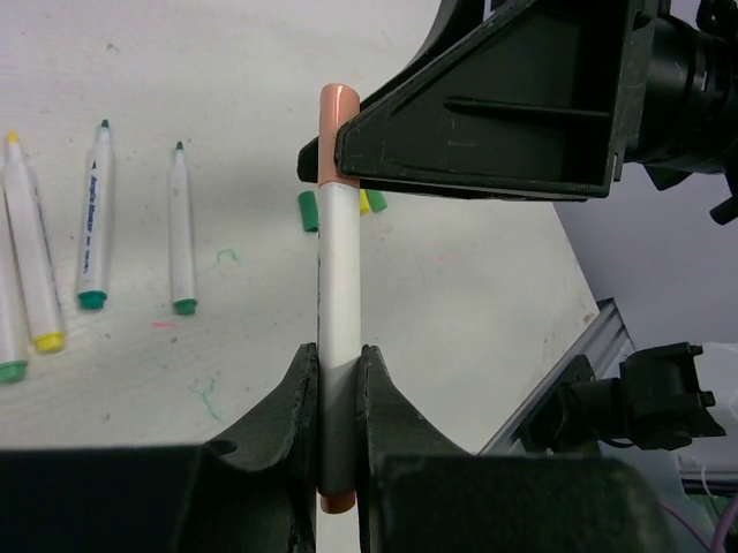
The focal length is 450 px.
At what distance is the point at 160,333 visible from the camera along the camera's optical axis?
0.247m

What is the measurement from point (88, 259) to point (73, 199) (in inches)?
1.48

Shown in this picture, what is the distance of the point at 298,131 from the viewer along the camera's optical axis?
0.367m

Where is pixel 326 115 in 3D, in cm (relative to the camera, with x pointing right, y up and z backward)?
(-1.5, 5.1, -13.9)

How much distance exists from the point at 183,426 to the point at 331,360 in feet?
0.534

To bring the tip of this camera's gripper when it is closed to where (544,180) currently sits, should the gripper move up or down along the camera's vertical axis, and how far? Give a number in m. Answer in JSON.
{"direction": "up", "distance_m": 0.055}

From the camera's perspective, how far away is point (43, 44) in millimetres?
251

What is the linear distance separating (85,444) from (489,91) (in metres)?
0.229

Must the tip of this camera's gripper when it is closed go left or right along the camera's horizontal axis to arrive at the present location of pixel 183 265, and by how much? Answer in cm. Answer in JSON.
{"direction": "left", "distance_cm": 10.2}

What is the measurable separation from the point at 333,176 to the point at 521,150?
58 mm

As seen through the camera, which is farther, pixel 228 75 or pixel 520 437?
pixel 520 437

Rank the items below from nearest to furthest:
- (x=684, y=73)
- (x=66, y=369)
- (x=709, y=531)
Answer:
(x=684, y=73), (x=66, y=369), (x=709, y=531)

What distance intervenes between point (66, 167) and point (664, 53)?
28.4 centimetres

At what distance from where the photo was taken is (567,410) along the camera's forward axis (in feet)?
1.538

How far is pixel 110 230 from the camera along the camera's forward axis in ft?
0.793

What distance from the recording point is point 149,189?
10.51 inches

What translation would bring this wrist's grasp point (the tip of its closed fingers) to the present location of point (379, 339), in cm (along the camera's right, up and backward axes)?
(1.1, -2.3, -21.0)

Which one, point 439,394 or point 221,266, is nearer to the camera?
point 221,266

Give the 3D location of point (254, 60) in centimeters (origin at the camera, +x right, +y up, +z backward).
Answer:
(-9.8, 17.6, -35.7)

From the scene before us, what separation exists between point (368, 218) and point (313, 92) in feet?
0.398

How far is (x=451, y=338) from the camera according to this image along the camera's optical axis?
422 millimetres

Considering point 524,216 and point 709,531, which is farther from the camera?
point 709,531

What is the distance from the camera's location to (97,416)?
21.5 cm

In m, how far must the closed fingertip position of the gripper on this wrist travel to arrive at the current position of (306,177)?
0.069

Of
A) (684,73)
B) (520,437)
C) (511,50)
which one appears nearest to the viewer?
(511,50)

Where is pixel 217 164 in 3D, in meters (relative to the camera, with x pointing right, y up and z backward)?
(-0.108, 0.079, -0.304)

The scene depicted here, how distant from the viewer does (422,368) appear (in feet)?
1.256
